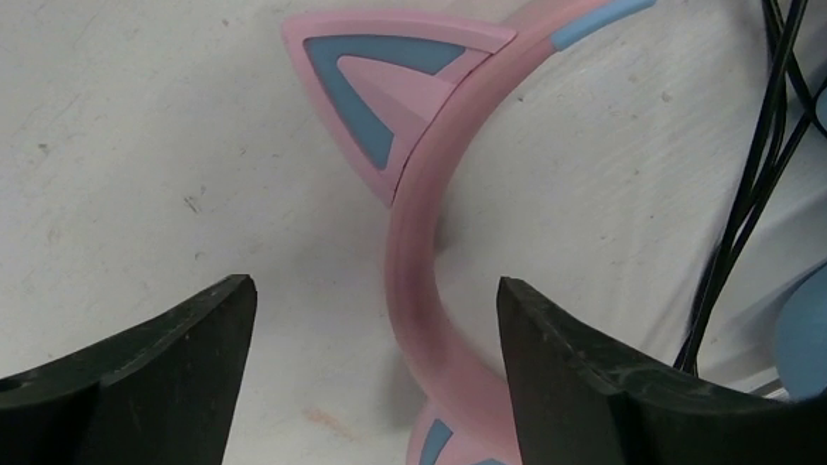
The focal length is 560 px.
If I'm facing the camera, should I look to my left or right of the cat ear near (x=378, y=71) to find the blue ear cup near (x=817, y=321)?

left

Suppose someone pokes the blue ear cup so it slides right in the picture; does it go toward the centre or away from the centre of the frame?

away from the centre

